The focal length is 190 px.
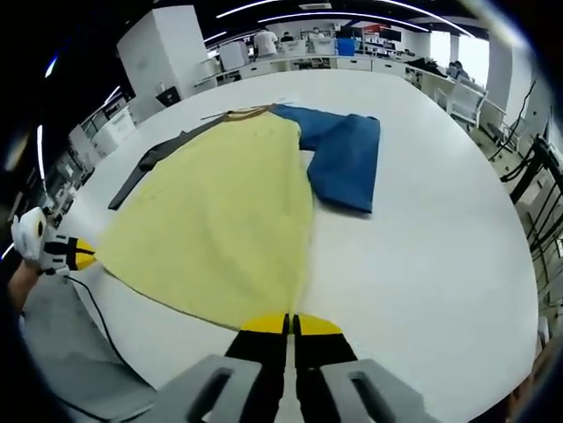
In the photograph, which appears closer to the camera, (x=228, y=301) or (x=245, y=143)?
(x=228, y=301)

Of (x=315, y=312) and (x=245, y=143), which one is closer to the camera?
(x=315, y=312)

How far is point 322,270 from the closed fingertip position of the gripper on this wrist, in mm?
33

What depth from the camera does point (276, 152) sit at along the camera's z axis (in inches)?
9.78

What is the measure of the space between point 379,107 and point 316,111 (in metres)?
0.160

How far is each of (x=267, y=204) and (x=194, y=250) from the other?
0.095 m

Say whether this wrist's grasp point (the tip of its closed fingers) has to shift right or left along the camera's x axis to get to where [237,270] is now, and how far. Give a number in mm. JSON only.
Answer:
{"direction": "left", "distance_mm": 58}

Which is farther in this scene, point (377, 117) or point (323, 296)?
point (377, 117)

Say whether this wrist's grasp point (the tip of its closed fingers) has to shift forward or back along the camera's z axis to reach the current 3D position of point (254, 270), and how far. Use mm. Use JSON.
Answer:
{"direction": "forward", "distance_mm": 28}

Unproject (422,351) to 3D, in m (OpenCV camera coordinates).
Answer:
(0.105, 0.098, 0.092)

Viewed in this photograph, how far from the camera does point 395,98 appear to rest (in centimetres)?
36.4

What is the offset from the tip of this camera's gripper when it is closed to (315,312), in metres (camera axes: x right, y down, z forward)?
(0.009, 0.010, 0.003)

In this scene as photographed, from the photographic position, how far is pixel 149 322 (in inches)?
5.45

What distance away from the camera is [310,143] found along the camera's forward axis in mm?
245

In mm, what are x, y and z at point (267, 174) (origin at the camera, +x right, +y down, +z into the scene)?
(-27, -65, 225)

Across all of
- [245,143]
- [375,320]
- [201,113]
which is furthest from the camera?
[201,113]

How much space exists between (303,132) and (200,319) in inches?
11.14

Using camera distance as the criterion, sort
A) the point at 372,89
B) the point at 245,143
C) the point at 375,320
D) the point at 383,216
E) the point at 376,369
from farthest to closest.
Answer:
the point at 372,89 → the point at 245,143 → the point at 383,216 → the point at 375,320 → the point at 376,369

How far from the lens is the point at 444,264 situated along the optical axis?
12.7 centimetres

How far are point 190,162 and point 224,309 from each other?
270mm

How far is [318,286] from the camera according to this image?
14.1cm

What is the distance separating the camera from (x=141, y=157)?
417 mm

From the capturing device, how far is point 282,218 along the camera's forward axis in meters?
0.183

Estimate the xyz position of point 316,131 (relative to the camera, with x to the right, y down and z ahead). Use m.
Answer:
(0.042, -0.149, 0.260)

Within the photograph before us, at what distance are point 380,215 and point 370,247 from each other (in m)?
0.039

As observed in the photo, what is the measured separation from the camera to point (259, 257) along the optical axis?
0.533 feet

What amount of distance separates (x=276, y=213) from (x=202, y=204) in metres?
0.103
